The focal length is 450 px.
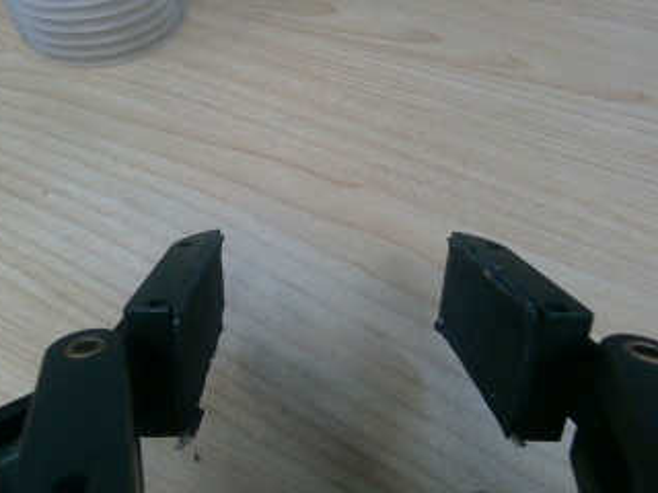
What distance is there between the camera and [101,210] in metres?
0.134

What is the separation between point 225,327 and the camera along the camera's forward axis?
0.388 feet

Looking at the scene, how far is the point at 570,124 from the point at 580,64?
0.131 feet

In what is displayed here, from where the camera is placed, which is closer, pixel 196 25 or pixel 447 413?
pixel 447 413

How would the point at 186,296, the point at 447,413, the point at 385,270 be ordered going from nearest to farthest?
the point at 186,296
the point at 447,413
the point at 385,270

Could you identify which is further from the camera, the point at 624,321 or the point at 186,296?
the point at 624,321

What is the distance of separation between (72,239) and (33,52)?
3.94 inches

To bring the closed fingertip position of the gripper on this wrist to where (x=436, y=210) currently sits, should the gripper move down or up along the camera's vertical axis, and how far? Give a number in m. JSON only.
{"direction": "up", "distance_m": 0.020}

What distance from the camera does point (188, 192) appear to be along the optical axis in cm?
14.2

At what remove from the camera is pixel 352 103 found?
0.172 m

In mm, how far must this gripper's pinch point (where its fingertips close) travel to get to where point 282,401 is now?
32

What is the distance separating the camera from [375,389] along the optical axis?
4.49 inches

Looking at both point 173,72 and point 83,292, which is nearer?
point 83,292

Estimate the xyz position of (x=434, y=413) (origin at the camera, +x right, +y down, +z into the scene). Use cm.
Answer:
(2.6, 4.1, 11.2)

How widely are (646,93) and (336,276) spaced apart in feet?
0.507

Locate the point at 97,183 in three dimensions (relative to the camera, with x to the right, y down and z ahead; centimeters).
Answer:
(-7.6, -2.1, 14.0)

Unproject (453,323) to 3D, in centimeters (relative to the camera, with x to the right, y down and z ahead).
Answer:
(3.0, 1.9, 11.2)

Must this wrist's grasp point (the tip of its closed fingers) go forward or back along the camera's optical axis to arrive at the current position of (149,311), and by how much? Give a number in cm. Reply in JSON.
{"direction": "back", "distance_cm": 4.7}

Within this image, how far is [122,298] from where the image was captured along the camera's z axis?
119mm

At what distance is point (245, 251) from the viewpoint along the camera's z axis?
0.132 m

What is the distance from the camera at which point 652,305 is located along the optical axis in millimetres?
136

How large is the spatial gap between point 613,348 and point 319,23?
179 mm

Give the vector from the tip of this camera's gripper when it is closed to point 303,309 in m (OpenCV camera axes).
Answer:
(-0.006, 0.009, 0.011)

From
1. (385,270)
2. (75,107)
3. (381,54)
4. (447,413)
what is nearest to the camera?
(447,413)

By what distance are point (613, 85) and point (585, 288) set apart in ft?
0.338

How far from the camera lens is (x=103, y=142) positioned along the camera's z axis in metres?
0.150

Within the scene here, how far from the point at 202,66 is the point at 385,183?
0.090 m
